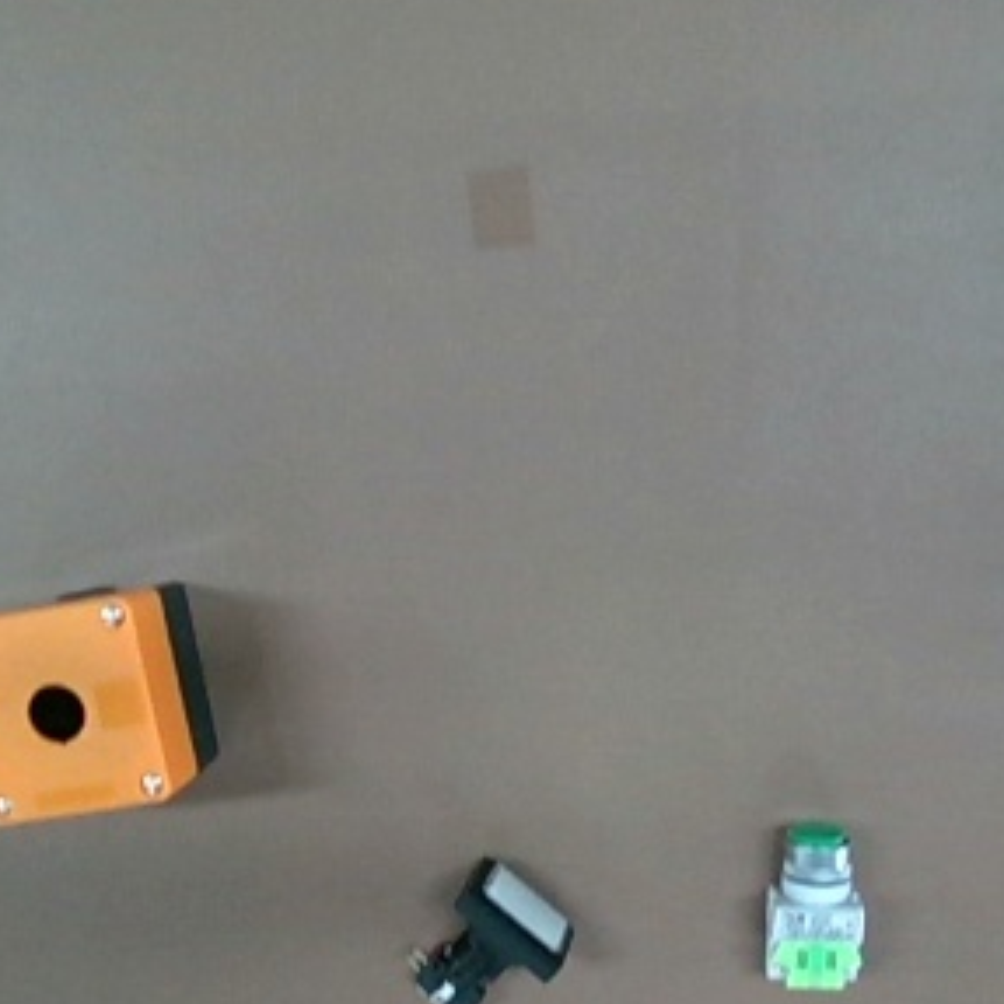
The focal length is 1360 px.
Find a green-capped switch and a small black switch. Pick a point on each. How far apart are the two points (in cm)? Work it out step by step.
Green-capped switch: at (813, 911), depth ≈ 55.0 cm
Small black switch: at (488, 939), depth ≈ 54.2 cm
Offset in the image plane ≈ 13.1 cm
Depth offset = 55.0 − 54.2 = 0.8 cm
Total distance = √(offset in the image plane² + depth offset²) = √(13.1² + 0.8²) = 13.1 cm
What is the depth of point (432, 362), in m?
0.53
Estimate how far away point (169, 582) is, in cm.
55.0
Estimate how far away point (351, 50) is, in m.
0.51
